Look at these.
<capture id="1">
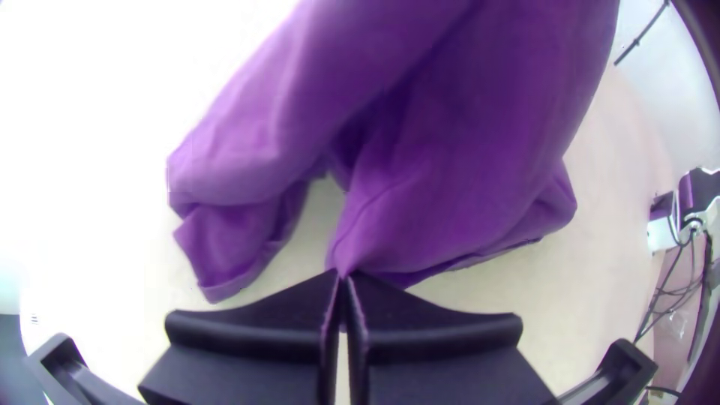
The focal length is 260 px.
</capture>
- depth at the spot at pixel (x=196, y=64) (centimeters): 25
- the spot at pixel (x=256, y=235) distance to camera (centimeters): 18
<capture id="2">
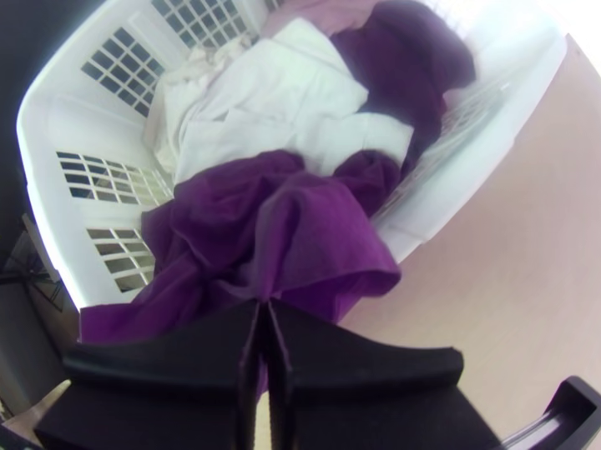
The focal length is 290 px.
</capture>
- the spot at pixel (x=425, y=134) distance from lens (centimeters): 31
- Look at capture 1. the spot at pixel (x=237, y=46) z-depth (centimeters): 25
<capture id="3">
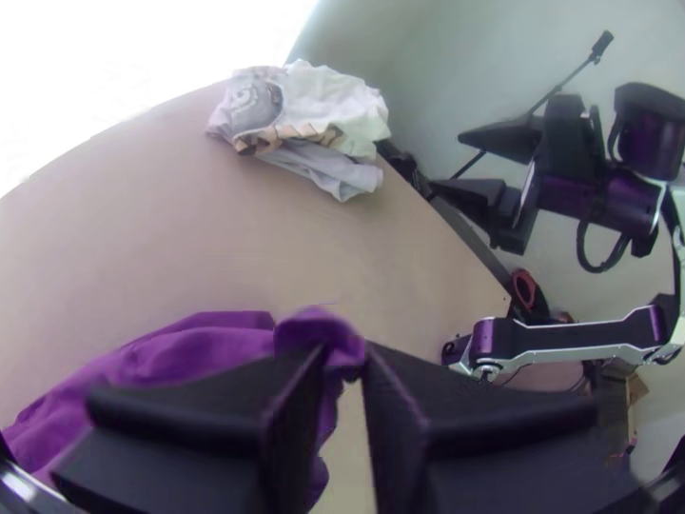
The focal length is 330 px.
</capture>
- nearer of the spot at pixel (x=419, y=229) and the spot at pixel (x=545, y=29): spot at pixel (x=419, y=229)
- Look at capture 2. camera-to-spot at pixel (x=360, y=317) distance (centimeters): 17
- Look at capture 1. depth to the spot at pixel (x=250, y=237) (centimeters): 18
